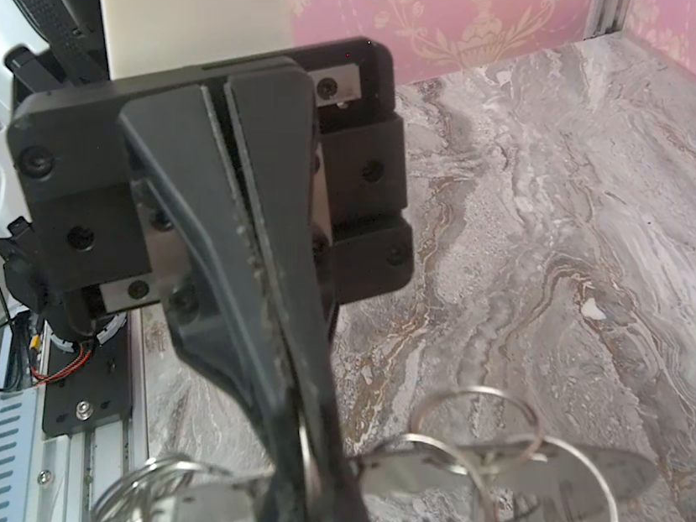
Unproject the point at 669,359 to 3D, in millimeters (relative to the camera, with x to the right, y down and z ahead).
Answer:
(256, 69, 492)

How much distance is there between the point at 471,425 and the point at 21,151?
0.40 metres

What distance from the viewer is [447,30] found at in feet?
2.63

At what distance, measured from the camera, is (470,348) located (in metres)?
0.51

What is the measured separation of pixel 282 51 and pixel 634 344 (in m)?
0.45

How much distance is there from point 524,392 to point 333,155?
14.49 inches

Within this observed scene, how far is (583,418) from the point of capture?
46.5 centimetres

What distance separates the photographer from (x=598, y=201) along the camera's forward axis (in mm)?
607

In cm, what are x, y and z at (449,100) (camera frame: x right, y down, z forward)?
(13.2, -20.0, 73.1)

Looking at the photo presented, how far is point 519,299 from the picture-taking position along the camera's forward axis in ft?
1.75

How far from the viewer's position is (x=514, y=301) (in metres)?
0.53

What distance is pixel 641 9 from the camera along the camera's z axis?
81.6cm

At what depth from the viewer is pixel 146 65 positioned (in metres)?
0.14

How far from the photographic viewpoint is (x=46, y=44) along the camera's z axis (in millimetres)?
233

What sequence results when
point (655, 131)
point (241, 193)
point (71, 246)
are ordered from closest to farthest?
point (241, 193)
point (71, 246)
point (655, 131)

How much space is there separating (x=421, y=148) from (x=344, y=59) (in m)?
0.53

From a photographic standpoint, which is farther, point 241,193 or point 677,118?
point 677,118

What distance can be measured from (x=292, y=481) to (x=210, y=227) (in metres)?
0.04

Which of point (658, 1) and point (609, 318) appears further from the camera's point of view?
point (658, 1)

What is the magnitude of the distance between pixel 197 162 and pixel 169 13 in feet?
0.14

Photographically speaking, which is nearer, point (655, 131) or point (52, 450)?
point (52, 450)

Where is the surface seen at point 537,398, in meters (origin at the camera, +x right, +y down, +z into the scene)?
(0.146, 0.095, 0.475)

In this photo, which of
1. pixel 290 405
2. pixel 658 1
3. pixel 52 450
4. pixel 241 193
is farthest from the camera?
pixel 658 1
